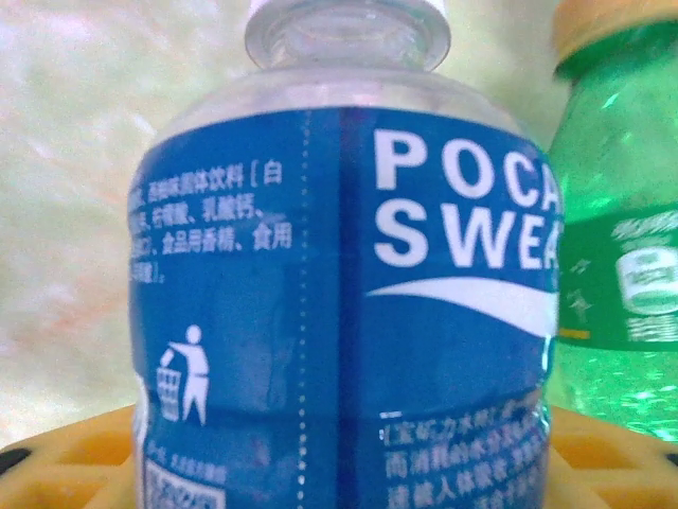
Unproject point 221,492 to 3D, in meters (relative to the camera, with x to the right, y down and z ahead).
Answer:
(-0.015, 0.030, 0.051)

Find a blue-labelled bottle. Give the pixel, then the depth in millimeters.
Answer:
(339, 297), 51 millimeters

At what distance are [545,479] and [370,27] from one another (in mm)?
78

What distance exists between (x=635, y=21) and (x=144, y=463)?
0.140 m

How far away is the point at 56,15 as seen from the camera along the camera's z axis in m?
0.125

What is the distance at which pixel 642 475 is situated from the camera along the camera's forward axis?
0.060 m

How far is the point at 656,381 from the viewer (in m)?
0.089

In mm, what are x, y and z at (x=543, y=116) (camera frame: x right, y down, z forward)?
(71, -48, 143)

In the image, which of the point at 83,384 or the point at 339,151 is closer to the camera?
the point at 339,151

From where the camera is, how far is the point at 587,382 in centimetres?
10.1

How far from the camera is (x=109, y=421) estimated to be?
3.01 inches

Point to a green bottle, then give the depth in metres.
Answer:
[621,265], 0.094 metres

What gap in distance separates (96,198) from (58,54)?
4.5cm

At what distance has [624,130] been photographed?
0.331 ft

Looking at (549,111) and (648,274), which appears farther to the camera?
(549,111)

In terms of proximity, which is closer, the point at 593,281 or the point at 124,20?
the point at 593,281

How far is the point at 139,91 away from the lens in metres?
0.126

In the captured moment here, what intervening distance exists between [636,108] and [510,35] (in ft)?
0.200

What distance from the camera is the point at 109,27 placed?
12.7cm
